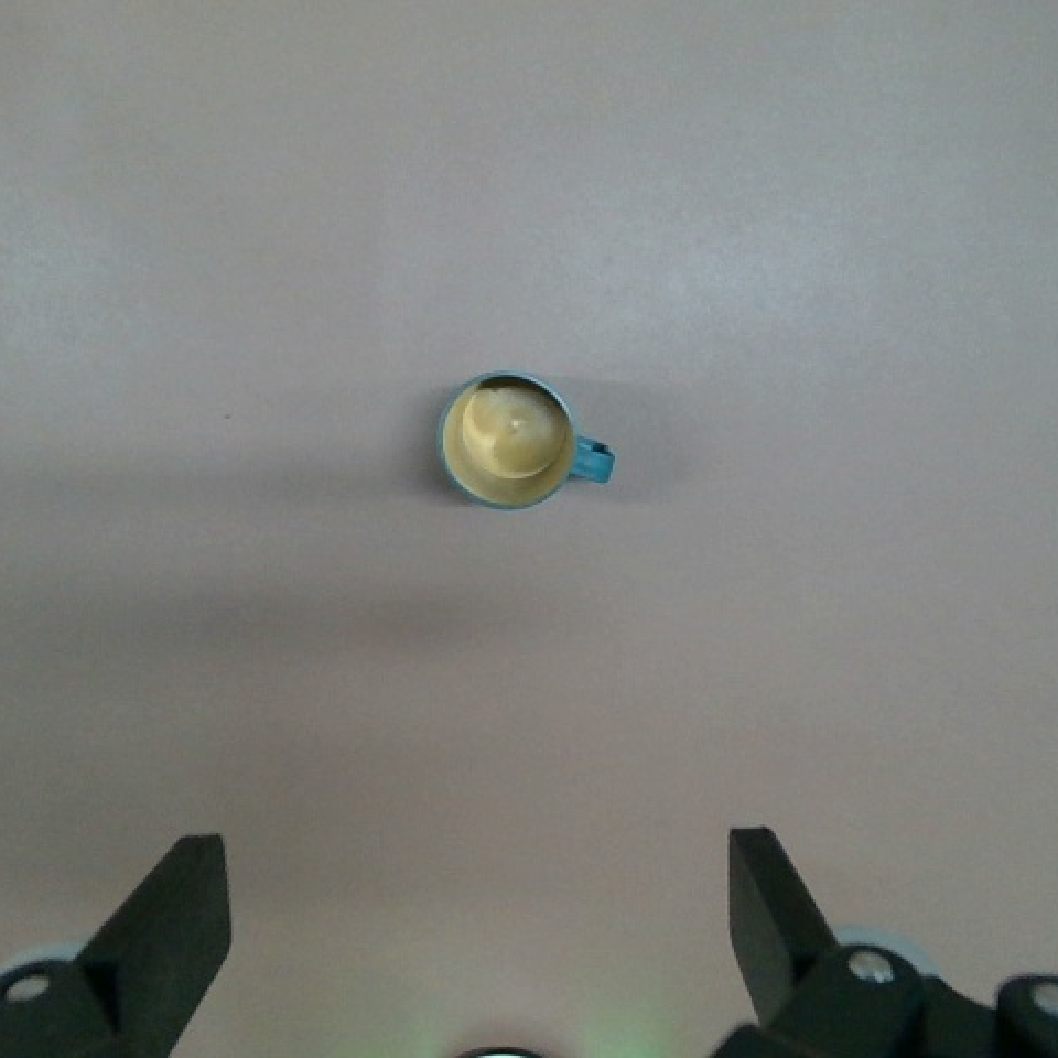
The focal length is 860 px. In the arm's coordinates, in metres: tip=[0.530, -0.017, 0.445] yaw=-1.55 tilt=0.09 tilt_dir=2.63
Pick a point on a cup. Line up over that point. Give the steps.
Cup: at (512, 446)
Where the gripper would land: (545, 495)
Offset right in the picture ≈ -0.022 m
Offset up in the picture ≈ 0.035 m
Picture right, in the arm's axes = (cos(yaw), sin(yaw)) = (cos(-1.55), sin(-1.55)) = (0.021, -1.000)
Picture up, in the arm's axes = (-sin(yaw), cos(yaw)) = (1.000, 0.021)
Move = offset right · picture right + offset up · picture up = -0.022 · (0.021, -1.000) + 0.035 · (1.000, 0.021) = (0.035, 0.023) m
New position = tip + move = (0.530, -0.017) + (0.035, 0.023) = (0.565, 0.006) m
Distance to move = √(0.035² + 0.023²) = 0.042 m
Lined up to begin with (within 0.02 m)? 0.042 ≥ 0.02, so no
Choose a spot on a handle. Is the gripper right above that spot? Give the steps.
Handle: at (594, 461)
Where the gripper would land: (545, 495)
Offset right in the picture ≈ 0.033 m
Offset up in the picture ≈ 0.027 m
Picture right, in the arm's axes = (cos(yaw), sin(yaw)) = (cos(-1.55), sin(-1.55)) = (0.021, -1.000)
Picture up, in the arm's axes = (-sin(yaw), cos(yaw)) = (1.000, 0.021)
Move = offset right · picture right + offset up · picture up = 0.033 · (0.021, -1.000) + 0.027 · (1.000, 0.021) = (0.028, -0.032) m
New position = tip + move = (0.530, -0.017) + (0.028, -0.032) = (0.558, -0.049) m
Distance to move = √(0.028² + (-0.032)²) = 0.043 m
Lined up (within 0.02 m)? 0.043 ≥ 0.02, so no
